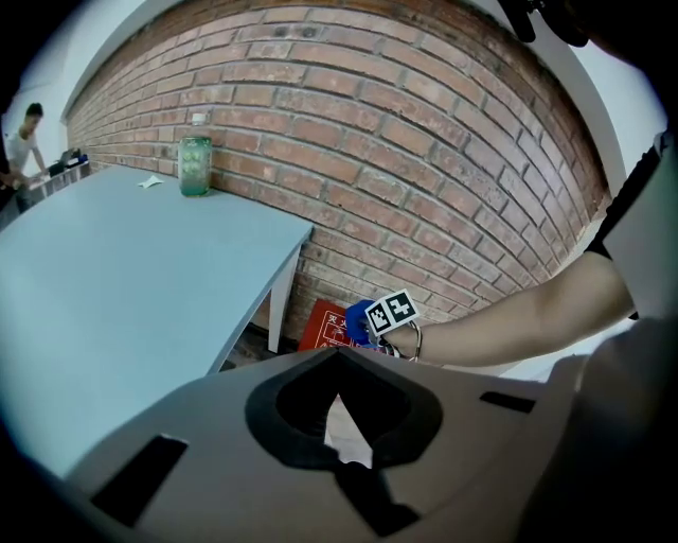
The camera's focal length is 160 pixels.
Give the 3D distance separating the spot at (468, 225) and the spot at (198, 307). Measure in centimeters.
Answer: About 56.1 centimeters.
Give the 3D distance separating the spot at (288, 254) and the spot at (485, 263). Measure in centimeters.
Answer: About 55.3 centimeters.
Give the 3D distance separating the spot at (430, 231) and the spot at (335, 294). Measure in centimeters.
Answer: About 35.6 centimeters.
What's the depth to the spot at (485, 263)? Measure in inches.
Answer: Estimated at 15.4 inches.
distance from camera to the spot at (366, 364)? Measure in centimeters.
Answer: Looks like 7.8 centimeters.
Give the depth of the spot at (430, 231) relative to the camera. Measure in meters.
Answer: Somewhere near 0.373 meters.
